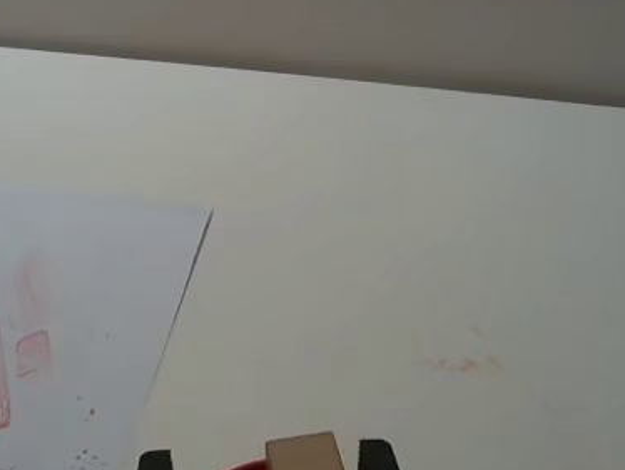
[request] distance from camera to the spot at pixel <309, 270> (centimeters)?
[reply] 27.0 centimeters
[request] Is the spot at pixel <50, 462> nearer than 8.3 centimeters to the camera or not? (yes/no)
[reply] no
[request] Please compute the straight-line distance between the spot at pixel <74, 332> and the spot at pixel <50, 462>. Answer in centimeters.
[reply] 5.4 centimeters
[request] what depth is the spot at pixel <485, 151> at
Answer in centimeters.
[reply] 32.7 centimeters
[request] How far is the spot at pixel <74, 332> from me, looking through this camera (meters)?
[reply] 0.241 meters
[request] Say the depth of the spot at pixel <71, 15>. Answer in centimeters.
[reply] 37.3 centimeters
